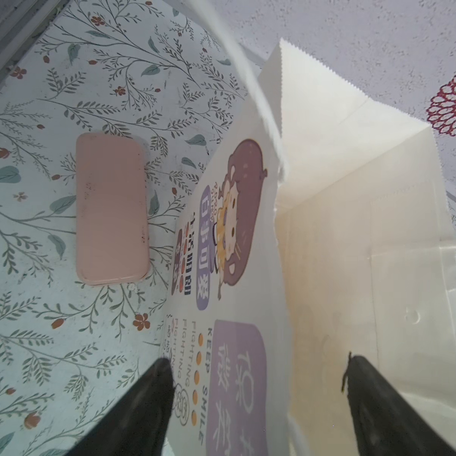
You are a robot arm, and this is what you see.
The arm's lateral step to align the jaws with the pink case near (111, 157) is 17.3 cm left.
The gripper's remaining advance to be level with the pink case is 24.1 cm.
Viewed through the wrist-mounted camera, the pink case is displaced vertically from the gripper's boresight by 2.1 cm up.
